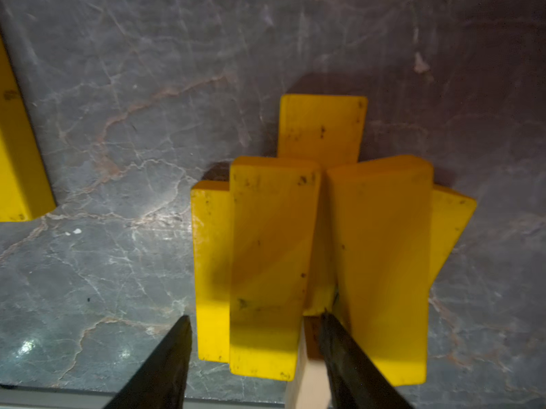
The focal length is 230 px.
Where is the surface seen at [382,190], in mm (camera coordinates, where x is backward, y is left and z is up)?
(-79, -35, 5)

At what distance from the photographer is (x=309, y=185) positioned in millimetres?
76

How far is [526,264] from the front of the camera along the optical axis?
0.121m

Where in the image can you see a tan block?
[306,375]

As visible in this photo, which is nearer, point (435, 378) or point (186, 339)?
point (186, 339)

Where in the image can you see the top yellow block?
(267, 264)

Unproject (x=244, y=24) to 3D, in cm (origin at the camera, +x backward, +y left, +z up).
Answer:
(-8.5, 1.1, 6.4)

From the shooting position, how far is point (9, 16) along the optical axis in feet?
0.264

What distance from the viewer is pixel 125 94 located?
92 mm

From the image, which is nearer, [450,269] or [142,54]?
[142,54]

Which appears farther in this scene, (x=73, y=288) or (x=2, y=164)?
(x=73, y=288)

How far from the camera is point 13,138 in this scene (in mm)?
86

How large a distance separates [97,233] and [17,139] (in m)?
0.049

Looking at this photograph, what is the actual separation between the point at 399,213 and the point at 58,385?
0.767ft

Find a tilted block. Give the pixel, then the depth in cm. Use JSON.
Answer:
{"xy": [382, 264], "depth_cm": 8.6}

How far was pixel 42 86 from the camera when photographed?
9.0 cm

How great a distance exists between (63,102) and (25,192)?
0.040m

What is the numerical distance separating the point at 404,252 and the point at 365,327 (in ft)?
0.100

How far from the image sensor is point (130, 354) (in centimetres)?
14.0

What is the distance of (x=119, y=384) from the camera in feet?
0.488
